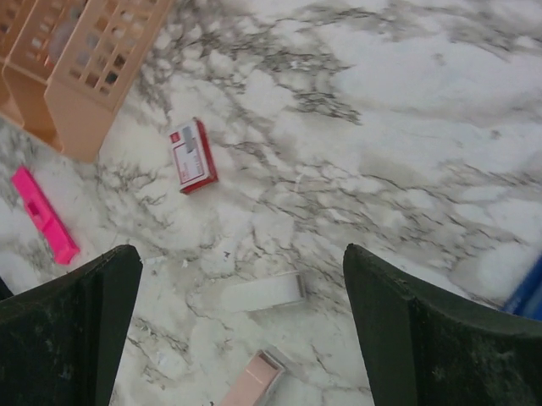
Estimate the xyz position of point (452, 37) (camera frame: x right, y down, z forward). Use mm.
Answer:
(152, -139, 315)

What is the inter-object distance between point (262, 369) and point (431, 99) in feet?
0.856

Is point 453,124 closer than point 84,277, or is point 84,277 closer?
point 84,277

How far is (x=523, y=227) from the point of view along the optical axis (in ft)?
0.895

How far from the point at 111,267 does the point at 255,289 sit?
0.187 meters

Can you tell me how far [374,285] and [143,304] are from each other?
31.3 cm

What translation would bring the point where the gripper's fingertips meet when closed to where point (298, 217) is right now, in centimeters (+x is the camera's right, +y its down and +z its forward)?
(3.7, -0.6, 18.2)

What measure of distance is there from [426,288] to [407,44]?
0.292 metres

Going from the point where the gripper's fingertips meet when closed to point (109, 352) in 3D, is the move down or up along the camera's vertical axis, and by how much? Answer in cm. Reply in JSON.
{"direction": "down", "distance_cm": 2.8}

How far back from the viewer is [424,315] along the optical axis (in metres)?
0.080

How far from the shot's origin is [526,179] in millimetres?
278

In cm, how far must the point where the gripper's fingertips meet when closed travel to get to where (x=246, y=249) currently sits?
19.5

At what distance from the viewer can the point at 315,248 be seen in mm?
320

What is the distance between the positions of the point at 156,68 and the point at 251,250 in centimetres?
24.6

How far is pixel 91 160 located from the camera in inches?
16.80

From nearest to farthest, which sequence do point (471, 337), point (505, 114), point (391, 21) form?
point (471, 337), point (505, 114), point (391, 21)

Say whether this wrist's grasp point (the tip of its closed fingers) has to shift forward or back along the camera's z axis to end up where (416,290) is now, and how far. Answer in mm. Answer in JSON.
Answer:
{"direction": "back", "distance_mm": 54}

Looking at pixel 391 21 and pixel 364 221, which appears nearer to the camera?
pixel 364 221

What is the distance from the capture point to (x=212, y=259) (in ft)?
1.153

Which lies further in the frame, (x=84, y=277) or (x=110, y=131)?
(x=110, y=131)

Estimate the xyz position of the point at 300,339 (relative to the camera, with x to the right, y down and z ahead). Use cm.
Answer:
(2.4, 11.5, 31.0)

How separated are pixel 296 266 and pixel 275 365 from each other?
0.274ft

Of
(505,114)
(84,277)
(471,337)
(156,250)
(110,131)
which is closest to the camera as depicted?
(471,337)

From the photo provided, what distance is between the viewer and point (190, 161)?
0.362 metres

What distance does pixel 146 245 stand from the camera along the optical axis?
0.380m

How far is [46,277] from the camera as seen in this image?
0.419 meters

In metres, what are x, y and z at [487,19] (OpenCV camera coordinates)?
(0.177, -0.151, 0.309)
